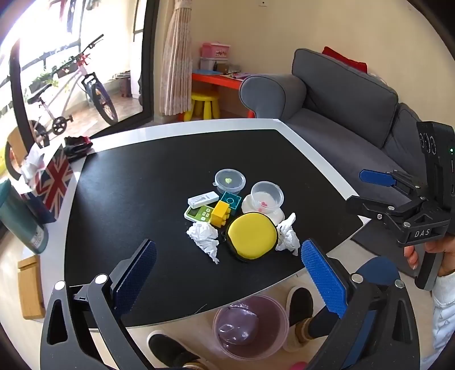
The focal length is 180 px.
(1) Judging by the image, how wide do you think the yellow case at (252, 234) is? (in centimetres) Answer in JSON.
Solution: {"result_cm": 7.4}
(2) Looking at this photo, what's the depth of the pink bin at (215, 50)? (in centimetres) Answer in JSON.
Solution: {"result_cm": 114.9}
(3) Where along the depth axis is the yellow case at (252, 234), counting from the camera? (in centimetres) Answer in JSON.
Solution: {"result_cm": 25.0}
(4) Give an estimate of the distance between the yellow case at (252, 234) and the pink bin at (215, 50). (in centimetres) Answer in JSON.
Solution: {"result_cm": 159.0}
